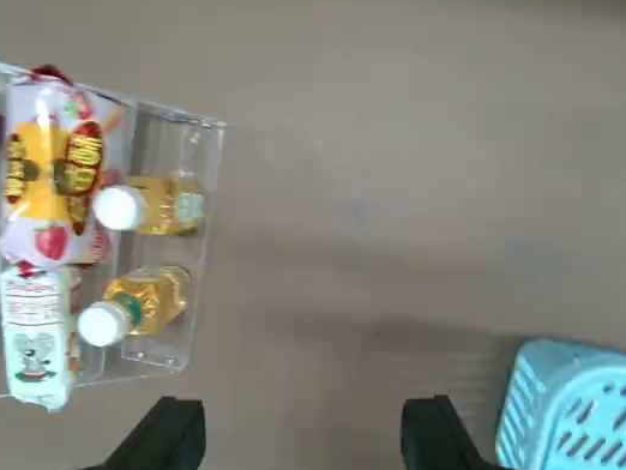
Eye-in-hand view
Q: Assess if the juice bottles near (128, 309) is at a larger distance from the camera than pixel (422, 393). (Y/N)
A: N
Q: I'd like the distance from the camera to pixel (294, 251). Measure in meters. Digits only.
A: 0.57
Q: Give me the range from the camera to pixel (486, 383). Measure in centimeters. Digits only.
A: 57
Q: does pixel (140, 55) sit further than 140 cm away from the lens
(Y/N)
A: N
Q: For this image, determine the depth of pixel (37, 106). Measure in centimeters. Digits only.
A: 41
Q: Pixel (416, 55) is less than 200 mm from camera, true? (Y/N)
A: N
